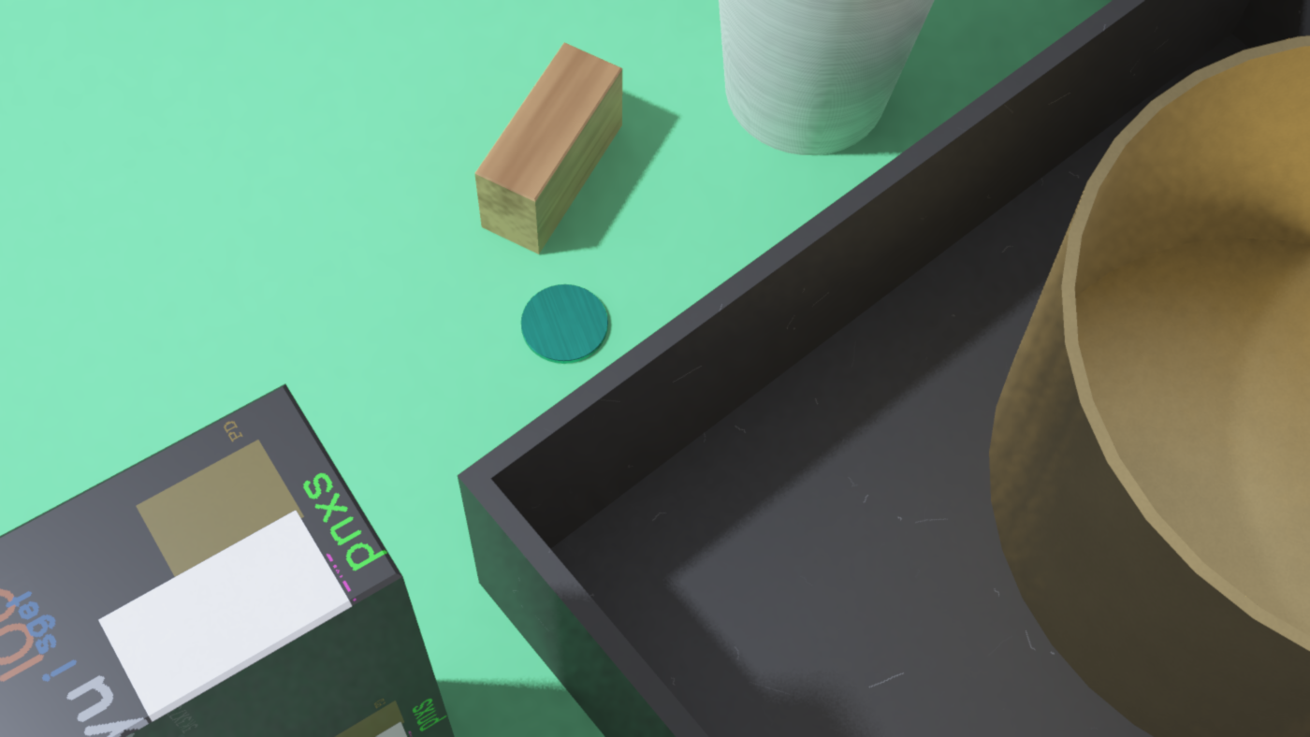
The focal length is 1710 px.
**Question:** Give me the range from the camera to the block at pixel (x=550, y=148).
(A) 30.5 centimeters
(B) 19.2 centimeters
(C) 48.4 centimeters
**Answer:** (C)

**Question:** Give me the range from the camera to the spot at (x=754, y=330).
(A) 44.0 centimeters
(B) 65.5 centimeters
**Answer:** (A)

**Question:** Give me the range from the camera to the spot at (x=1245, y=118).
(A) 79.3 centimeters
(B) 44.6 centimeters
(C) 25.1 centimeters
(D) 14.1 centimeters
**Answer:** (B)

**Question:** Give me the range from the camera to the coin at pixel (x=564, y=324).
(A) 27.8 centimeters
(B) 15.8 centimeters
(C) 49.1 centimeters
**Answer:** (C)

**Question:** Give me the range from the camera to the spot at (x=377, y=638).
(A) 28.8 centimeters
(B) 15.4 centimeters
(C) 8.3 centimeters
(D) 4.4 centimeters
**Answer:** (A)

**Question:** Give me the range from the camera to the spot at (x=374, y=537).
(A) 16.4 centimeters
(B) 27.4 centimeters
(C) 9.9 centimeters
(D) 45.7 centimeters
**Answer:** (B)

